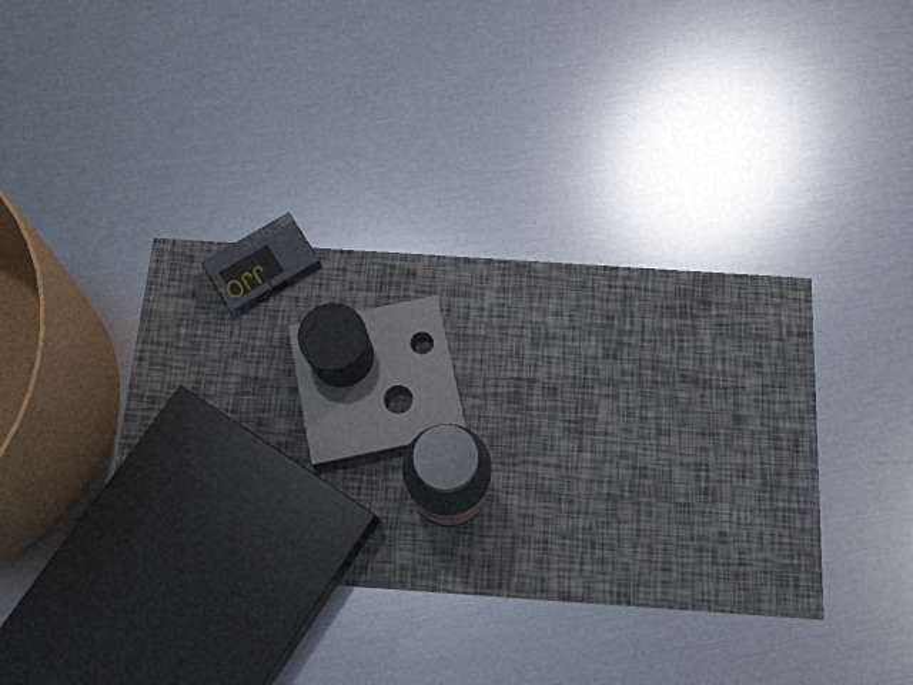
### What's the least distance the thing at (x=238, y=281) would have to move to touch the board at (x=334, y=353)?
0.027 meters

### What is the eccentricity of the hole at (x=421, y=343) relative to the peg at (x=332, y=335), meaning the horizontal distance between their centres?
0.048 meters

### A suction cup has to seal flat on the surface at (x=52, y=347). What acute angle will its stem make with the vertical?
86 deg

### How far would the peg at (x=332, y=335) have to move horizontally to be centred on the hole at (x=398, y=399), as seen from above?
0.043 meters

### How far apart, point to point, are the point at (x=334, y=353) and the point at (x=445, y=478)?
0.118 meters

